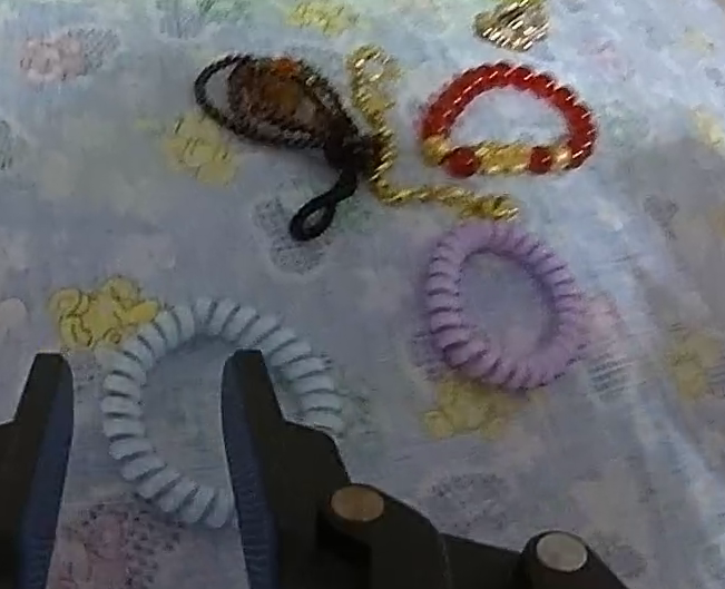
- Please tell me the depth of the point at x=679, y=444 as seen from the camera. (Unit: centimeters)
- 19.2 cm
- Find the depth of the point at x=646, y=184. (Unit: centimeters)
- 25.6 cm
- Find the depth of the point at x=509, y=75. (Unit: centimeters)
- 25.7 cm
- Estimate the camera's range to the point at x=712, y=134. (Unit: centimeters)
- 30.0 cm
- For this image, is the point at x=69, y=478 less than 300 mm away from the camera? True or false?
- true
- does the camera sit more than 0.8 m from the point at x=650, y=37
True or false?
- false
